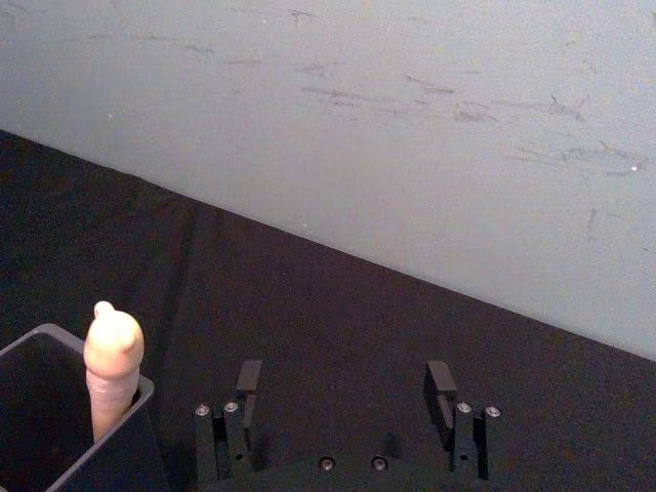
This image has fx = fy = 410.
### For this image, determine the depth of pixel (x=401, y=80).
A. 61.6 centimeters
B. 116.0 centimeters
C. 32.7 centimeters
C. 32.7 centimeters

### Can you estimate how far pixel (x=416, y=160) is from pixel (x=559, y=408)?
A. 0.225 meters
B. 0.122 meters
A. 0.225 meters

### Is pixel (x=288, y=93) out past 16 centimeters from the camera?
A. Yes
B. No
A. Yes

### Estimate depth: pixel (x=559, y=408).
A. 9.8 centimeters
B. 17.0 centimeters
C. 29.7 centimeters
C. 29.7 centimeters

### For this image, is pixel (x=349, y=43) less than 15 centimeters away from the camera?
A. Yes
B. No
B. No

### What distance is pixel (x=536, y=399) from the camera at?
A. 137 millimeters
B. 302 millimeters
B. 302 millimeters

